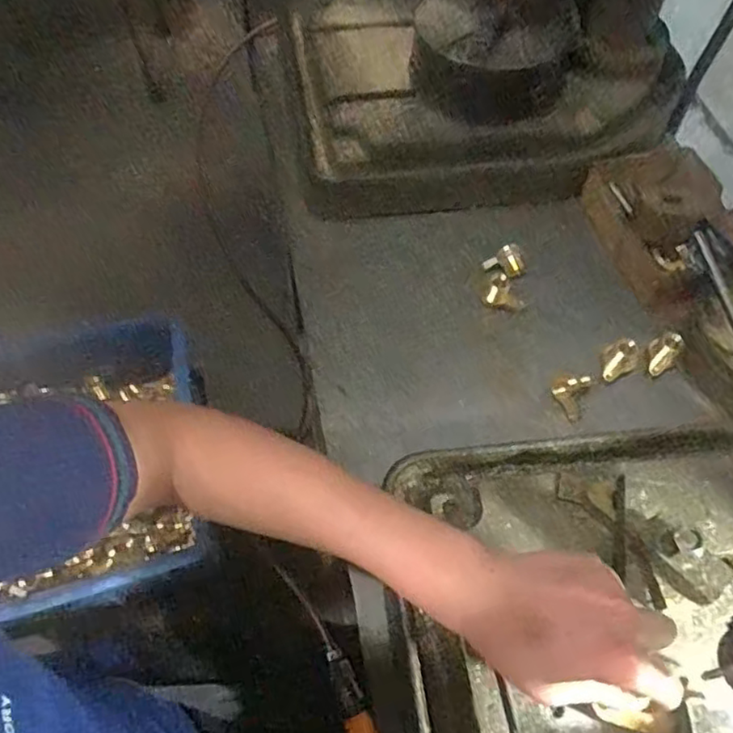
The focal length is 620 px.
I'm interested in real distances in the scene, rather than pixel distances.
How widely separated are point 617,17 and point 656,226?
268 millimetres

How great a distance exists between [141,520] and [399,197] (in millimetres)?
476

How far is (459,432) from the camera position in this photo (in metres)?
0.594

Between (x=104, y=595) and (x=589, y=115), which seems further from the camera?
(x=589, y=115)

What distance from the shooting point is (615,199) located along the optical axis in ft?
2.349

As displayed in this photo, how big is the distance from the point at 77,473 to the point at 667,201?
0.632 meters

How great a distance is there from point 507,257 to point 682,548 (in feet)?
1.194

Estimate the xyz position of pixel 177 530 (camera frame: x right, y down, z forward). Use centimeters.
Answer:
(-22.2, 19.2, 72.5)

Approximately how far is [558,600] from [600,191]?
1.747 ft

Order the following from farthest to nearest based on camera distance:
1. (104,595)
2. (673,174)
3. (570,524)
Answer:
1. (673,174)
2. (104,595)
3. (570,524)

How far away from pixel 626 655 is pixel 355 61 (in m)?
0.708

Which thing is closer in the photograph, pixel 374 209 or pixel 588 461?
pixel 588 461

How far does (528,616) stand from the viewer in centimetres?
33.3

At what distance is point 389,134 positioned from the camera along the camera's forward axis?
2.300 ft

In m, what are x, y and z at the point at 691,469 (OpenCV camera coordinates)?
(0.253, 0.080, 0.492)

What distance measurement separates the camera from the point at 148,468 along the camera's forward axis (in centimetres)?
36.6

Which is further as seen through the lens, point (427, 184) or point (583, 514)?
point (427, 184)

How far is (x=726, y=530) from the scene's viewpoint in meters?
0.463

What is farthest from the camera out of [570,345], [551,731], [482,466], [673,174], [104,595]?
[673,174]

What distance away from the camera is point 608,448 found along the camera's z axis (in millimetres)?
529

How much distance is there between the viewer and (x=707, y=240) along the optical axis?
0.635 m

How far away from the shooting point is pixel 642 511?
1.415 ft

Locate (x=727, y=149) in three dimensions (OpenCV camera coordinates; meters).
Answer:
(0.857, -0.514, 1.506)
